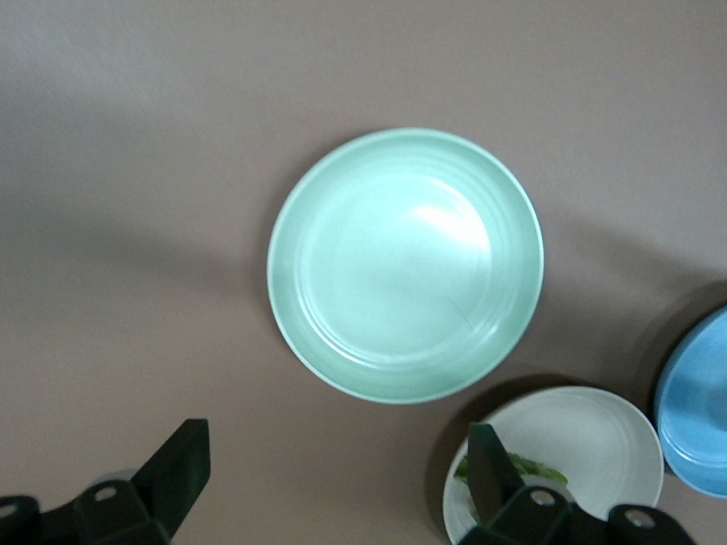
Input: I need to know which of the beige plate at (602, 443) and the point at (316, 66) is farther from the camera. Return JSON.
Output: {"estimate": "beige plate at (602, 443)"}
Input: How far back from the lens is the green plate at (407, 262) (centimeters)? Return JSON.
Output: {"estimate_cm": 33}
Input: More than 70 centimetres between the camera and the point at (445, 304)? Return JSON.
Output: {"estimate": false}
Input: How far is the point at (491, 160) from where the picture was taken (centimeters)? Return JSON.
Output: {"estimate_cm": 30}
